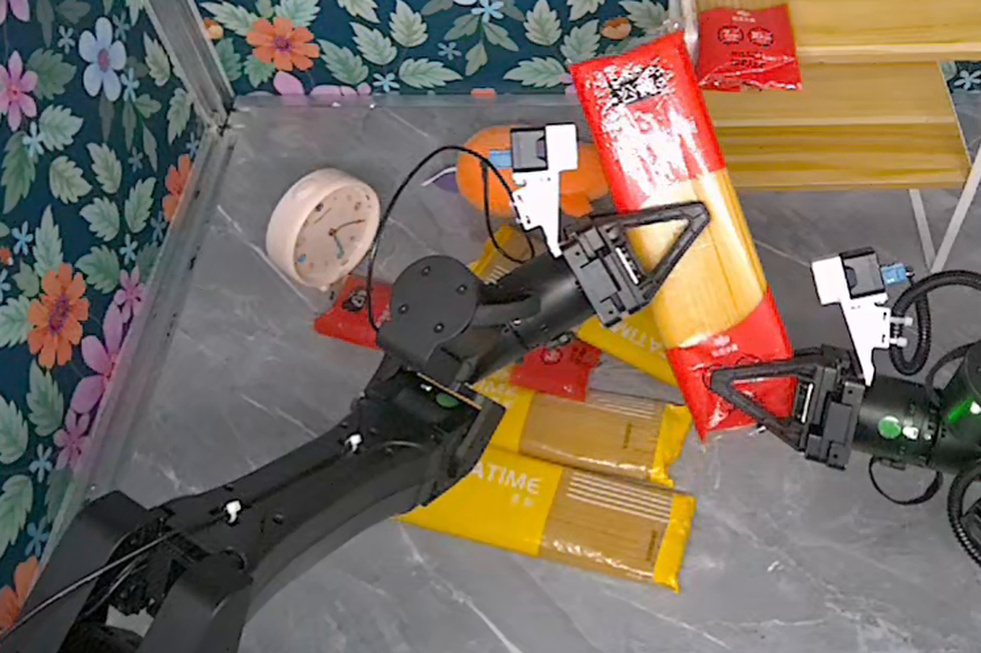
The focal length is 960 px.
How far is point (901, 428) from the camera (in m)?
0.657
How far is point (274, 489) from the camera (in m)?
0.519
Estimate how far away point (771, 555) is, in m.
0.879
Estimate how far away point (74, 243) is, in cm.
99.4
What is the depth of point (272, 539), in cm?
49.1
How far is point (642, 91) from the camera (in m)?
0.676
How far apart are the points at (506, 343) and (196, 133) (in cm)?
77.8
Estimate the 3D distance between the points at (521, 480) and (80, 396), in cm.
48.1
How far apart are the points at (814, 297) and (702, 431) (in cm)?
13.0
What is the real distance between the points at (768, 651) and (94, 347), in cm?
74.9
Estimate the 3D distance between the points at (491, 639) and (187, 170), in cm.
72.3
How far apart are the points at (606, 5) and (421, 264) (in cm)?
62.2
